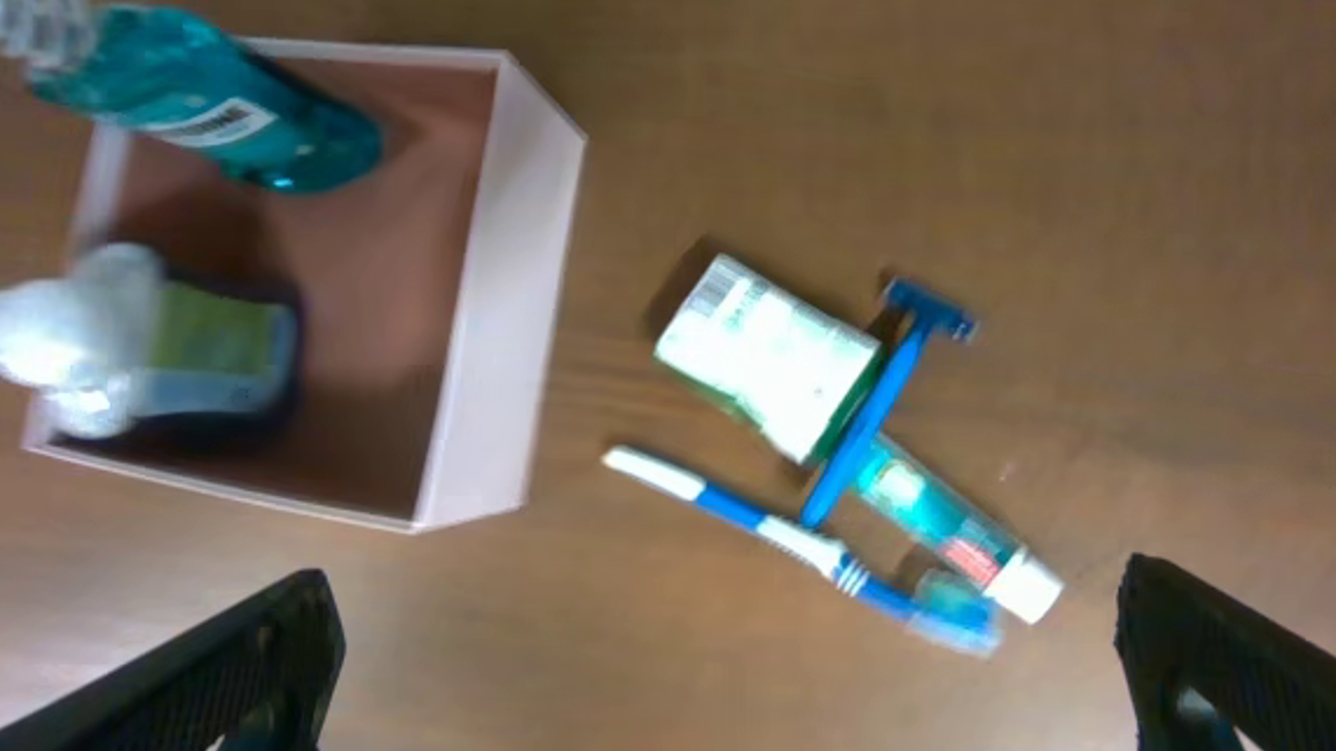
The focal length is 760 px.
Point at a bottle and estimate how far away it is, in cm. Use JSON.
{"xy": [136, 66], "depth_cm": 28.6}
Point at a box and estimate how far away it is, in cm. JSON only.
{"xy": [417, 253], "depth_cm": 40.1}
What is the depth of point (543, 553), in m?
0.368
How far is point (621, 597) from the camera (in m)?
0.358
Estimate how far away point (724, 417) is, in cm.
36.0
